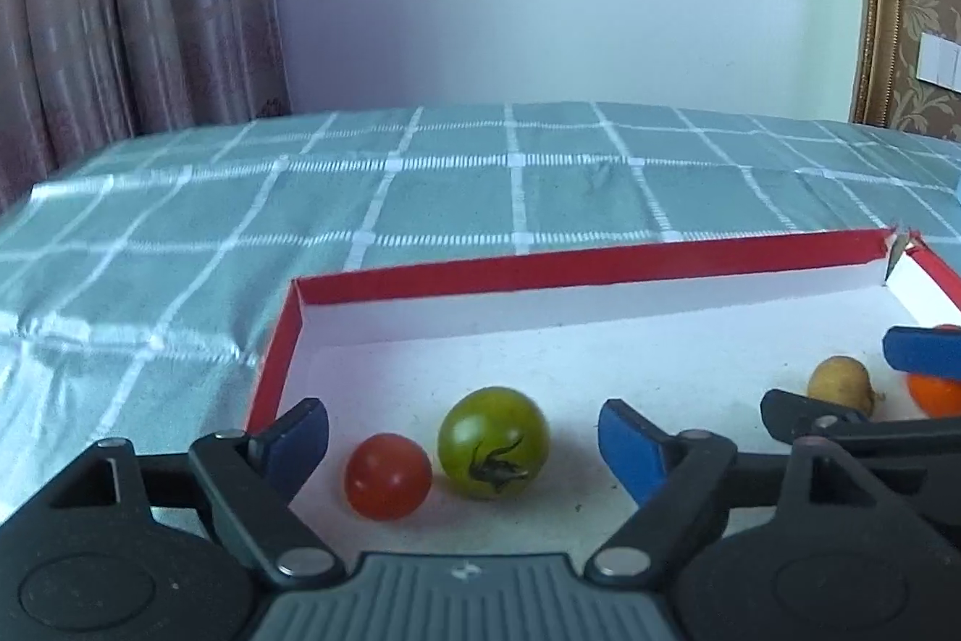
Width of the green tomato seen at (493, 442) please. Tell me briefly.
Around 3.4 cm across.
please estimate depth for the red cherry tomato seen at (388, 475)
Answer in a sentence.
The depth is 14.9 cm.
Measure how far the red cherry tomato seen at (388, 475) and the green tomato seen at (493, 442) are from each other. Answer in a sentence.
The distance is about 3.2 cm.
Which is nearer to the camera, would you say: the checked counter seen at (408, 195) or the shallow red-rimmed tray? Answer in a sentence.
It's the shallow red-rimmed tray.
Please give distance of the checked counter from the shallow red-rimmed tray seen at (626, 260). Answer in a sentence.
It comes to 17.8 cm.
